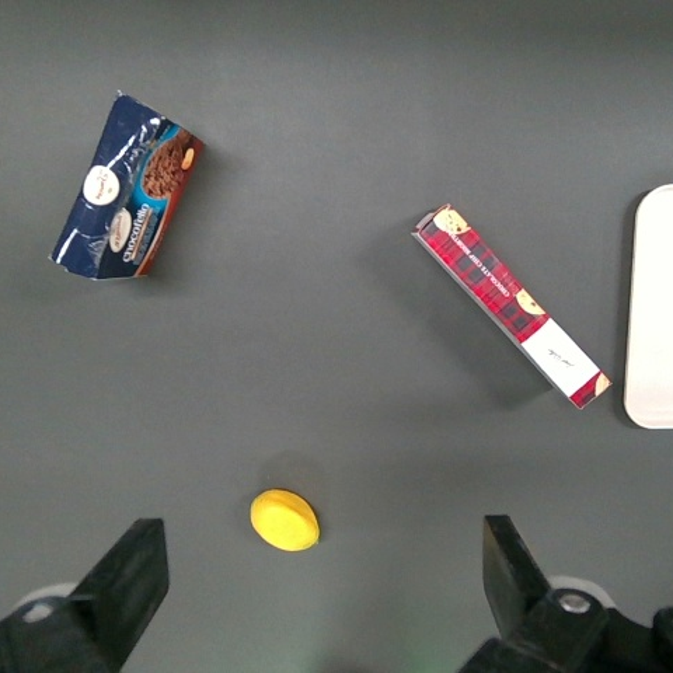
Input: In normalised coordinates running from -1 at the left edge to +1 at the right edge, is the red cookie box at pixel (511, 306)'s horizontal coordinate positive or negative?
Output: positive
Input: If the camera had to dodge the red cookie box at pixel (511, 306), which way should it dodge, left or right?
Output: left
